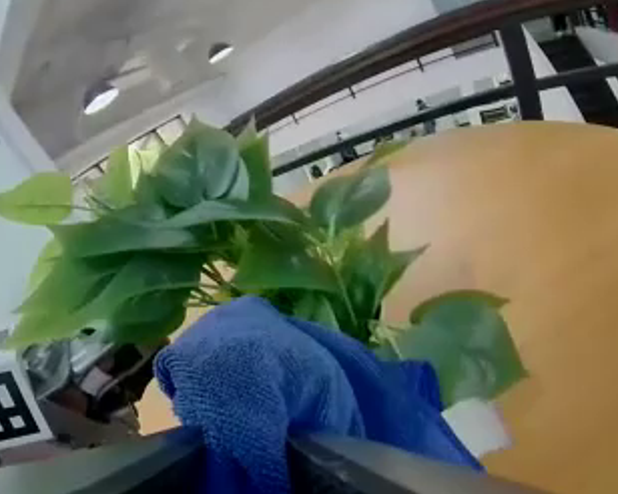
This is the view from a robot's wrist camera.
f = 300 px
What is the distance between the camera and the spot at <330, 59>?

Approximately 5.79 meters

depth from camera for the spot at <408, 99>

Approximately 5.99 meters

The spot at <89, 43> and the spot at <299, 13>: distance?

Approximately 3.96 meters

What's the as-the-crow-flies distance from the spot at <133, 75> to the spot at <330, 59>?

Approximately 3.82 meters

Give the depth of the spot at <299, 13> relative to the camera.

Approximately 5.33 meters

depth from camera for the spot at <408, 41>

Approximately 0.74 meters

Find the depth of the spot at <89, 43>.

Approximately 3.26 meters

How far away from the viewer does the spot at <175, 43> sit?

Approximately 4.39 meters

